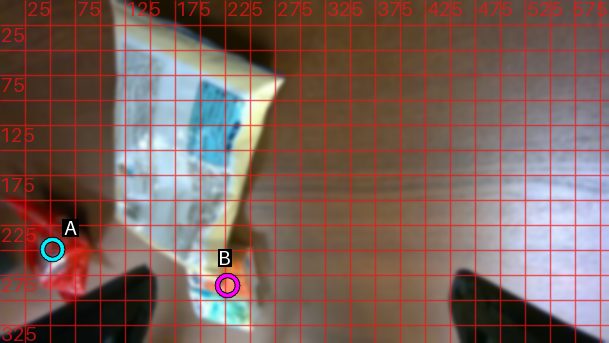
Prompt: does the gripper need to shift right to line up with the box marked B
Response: no

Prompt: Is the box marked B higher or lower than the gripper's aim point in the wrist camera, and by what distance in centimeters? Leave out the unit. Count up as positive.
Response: -16.9

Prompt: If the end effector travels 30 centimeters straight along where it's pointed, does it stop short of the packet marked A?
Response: no

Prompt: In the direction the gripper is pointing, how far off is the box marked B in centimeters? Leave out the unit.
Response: 16.8

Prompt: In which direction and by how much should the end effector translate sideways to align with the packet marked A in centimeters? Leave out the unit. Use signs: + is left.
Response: 28.9

